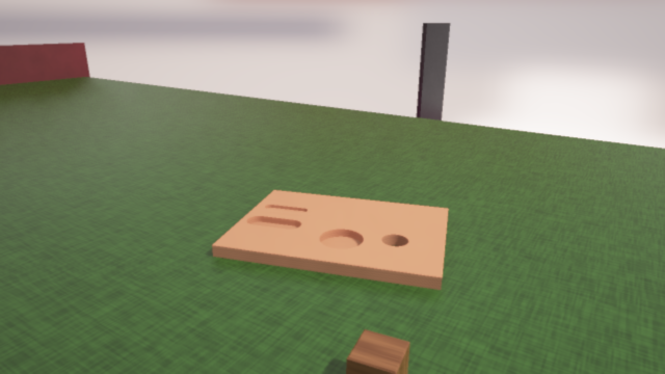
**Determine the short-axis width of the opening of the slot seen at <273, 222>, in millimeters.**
20

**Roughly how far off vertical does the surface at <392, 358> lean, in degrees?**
90

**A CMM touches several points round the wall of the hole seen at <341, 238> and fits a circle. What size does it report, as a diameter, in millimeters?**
38

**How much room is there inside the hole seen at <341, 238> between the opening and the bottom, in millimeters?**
7

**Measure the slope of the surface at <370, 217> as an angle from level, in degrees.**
0

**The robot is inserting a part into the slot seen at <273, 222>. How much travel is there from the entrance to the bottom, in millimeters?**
6

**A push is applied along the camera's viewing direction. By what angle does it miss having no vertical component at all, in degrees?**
20

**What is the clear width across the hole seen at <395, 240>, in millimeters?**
23

